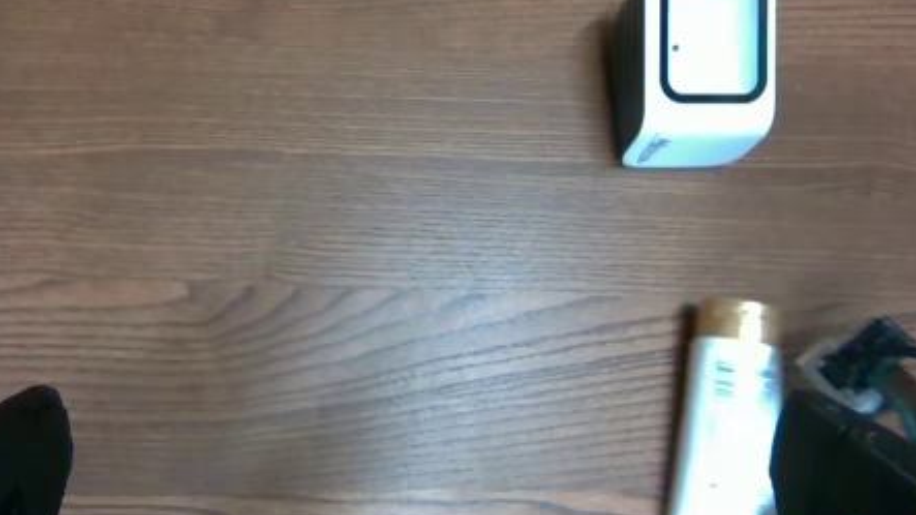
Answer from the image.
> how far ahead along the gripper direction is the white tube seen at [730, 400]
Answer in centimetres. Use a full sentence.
The along-axis distance from the fingertips to the white tube seen at [730, 400] works out to 23.4 centimetres.
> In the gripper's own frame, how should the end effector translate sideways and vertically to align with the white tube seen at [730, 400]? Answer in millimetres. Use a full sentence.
Aligning the claw with the white tube seen at [730, 400] in the gripper's own frame takes 191 millimetres to the right and 218 millimetres down.
